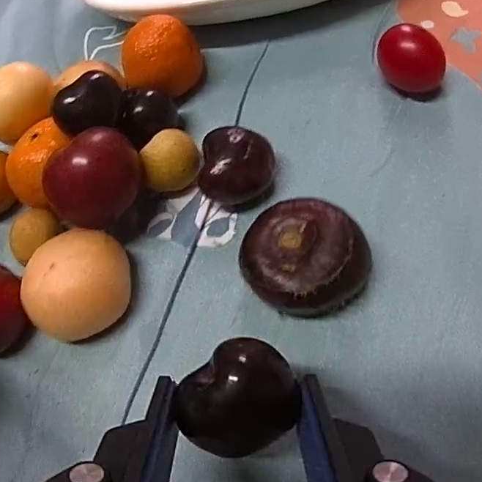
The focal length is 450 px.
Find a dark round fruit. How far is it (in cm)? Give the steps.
Pixel: (305, 258)
Edge pixels: (266, 209), (343, 305)
Size in pixels = √((343 − 266)² + (305 − 209)²) = 123 px
True size ≈ 4.1 cm
Distance = focal length × true size / size in pixels = 450 × 4.1 / 123 = 15.0 cm
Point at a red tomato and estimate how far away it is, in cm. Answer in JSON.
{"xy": [411, 59], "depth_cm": 16.4}
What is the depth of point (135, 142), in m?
0.188
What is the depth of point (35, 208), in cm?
18.7
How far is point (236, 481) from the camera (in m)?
0.133
